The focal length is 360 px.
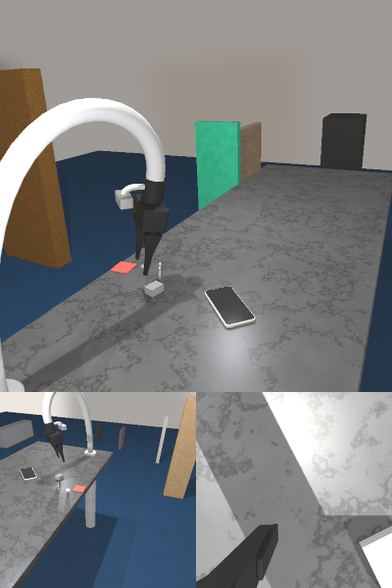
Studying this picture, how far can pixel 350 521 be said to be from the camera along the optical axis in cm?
25.9

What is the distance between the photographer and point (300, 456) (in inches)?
10.22

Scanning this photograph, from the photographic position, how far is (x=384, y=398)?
253 mm

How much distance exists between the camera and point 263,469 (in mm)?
262
